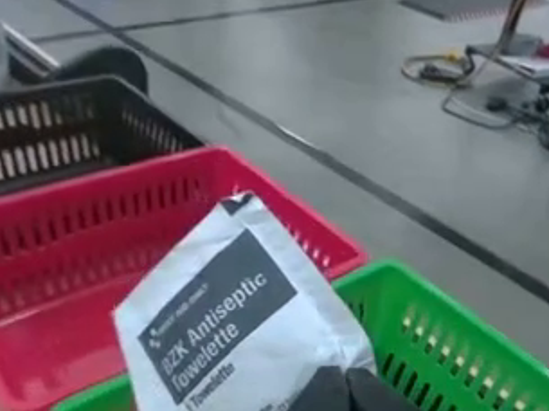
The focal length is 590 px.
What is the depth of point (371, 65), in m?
3.089
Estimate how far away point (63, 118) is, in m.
0.354
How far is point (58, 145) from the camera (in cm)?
35.9
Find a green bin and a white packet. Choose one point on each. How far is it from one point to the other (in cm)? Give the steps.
Green bin: at (450, 363), depth: about 23.3 cm
White packet: at (234, 318), depth: about 12.0 cm
Gap in the image plane: about 7.9 cm
Depth gap = 23.3 - 12.0 = 11.3 cm
Distance = sqrt(gap in the image plane^2 + depth gap^2) = sqrt(7.9^2 + 11.3^2) = 13.8 cm
